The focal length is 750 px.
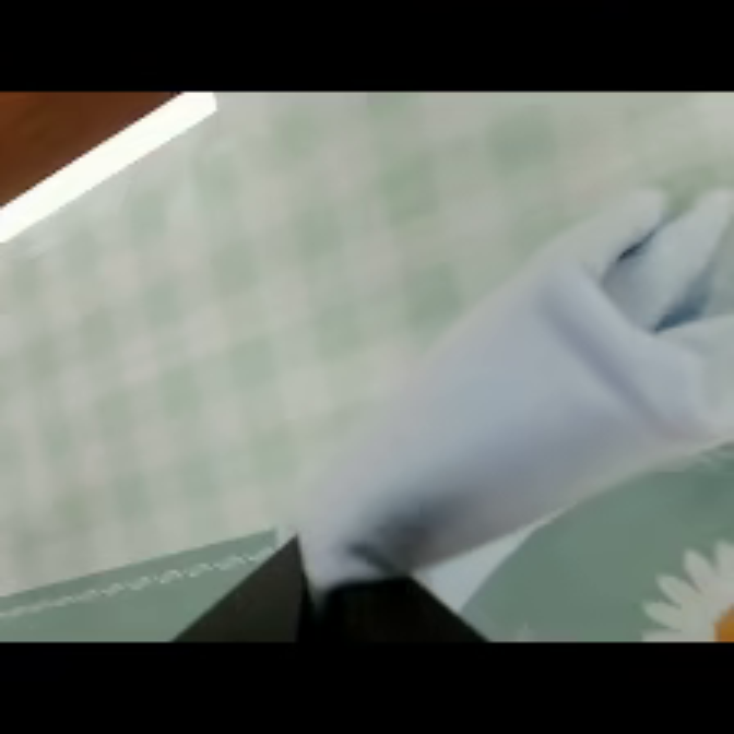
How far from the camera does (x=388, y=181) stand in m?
0.555

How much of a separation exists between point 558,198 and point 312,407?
0.779 ft

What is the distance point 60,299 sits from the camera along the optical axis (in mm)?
735

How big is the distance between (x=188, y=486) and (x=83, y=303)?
20.9 cm

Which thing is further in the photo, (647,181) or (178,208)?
(178,208)

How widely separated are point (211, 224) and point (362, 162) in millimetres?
147

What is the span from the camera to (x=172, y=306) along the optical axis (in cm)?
66.5

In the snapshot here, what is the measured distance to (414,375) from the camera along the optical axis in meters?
0.553

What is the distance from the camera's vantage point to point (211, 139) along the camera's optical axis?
630 millimetres

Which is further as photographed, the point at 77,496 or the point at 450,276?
the point at 77,496

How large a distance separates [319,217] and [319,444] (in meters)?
0.178

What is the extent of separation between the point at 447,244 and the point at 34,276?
0.433 m

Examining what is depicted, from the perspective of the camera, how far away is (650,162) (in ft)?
1.529

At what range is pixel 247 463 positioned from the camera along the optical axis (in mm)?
634

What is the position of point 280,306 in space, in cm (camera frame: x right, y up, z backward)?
(-3.1, 8.2, -60.9)

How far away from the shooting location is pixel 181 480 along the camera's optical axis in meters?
0.671

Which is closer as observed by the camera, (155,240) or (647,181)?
(647,181)

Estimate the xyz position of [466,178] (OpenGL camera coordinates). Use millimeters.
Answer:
(104, 161, -526)

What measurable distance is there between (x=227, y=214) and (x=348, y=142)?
0.404 feet

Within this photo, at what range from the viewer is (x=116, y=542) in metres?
0.713

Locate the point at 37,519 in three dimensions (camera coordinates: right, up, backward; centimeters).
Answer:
(-28.7, -11.4, -76.9)
